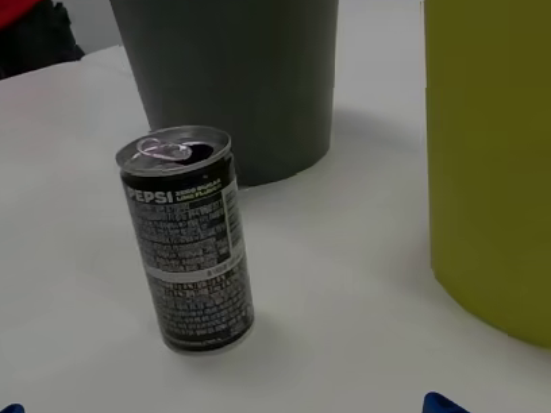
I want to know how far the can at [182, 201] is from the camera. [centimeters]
22.6 cm
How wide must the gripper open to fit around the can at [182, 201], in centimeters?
4.8 cm
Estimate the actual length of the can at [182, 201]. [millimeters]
111 mm
